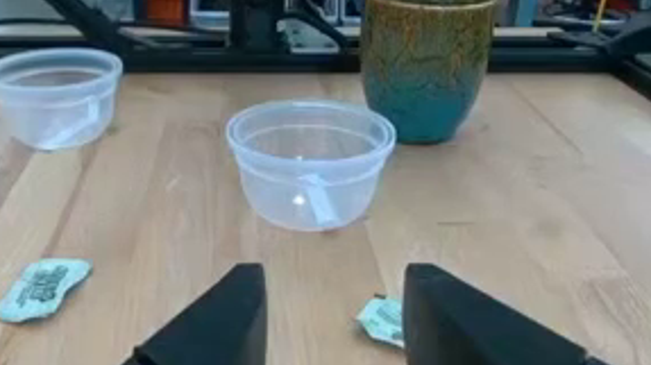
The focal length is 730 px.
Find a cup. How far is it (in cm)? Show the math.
Location: (425, 17)
Edge pixels: (361, 63), (486, 63)
Span in the image = 486 − 361 = 125 px
True span ≈ 9.1 cm
Distance from the camera = focal length × true span / span in the image = 730 × 9.1 / 125 = 53.1 cm
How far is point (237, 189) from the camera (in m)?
0.50
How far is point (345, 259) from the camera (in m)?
0.42
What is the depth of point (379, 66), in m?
0.55
